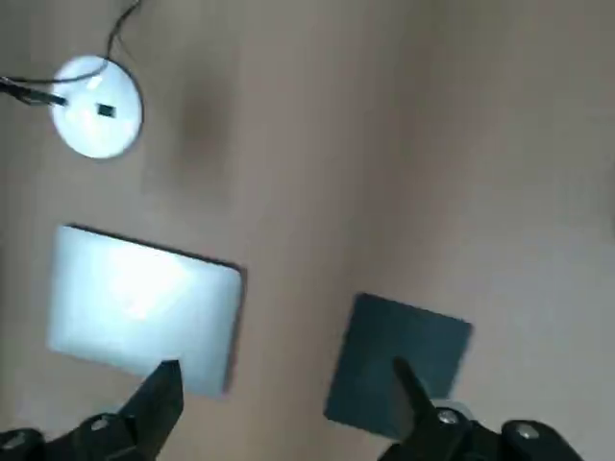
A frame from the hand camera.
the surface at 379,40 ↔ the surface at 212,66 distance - 8.5 inches
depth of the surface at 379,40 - 17.6 inches
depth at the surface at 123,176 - 21.4 inches
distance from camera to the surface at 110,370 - 23.8 inches
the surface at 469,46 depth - 16.9 inches
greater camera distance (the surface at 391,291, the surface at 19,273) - the surface at 19,273
